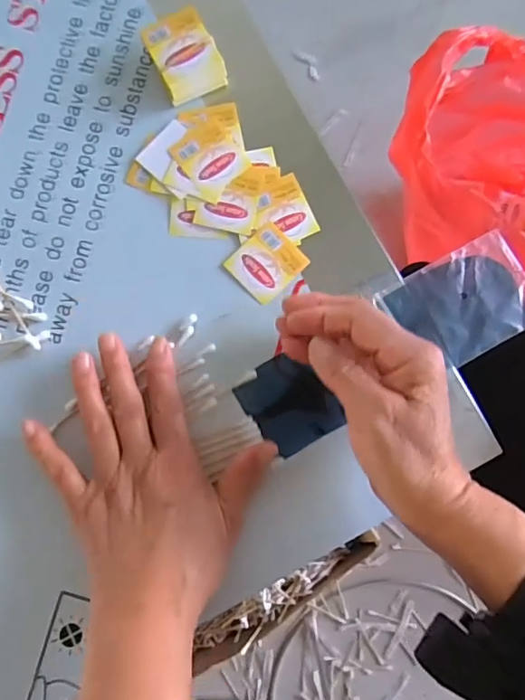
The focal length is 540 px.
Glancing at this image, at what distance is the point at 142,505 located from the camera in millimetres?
312

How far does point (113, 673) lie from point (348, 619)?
1.858ft

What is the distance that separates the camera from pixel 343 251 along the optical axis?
0.36 m

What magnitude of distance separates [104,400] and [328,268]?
168mm

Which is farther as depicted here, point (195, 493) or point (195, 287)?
point (195, 287)

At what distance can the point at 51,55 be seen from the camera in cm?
37.6

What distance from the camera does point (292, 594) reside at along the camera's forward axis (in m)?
0.71

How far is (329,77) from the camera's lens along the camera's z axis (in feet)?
2.81

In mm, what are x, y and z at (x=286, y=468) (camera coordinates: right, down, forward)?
(15, 76, 346)

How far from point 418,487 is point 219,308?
0.17 meters

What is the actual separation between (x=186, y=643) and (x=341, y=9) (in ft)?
3.05

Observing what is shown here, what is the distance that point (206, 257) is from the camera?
36.0 centimetres

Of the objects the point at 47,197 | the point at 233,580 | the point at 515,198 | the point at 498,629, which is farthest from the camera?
the point at 515,198

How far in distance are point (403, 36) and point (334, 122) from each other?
0.18 m

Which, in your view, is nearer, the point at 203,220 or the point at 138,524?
the point at 138,524

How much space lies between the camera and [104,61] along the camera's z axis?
376 mm

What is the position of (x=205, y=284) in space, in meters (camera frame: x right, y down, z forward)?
(-0.038, -0.043, 0.359)

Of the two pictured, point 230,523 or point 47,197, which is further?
point 47,197

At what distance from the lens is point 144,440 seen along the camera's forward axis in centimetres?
32.9

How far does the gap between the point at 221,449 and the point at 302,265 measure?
132 millimetres

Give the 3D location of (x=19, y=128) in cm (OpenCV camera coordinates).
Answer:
(-16.7, -15.2, 37.2)

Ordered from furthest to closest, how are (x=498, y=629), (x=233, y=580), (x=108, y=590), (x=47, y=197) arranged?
(x=47, y=197)
(x=233, y=580)
(x=108, y=590)
(x=498, y=629)

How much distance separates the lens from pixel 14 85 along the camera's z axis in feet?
1.23
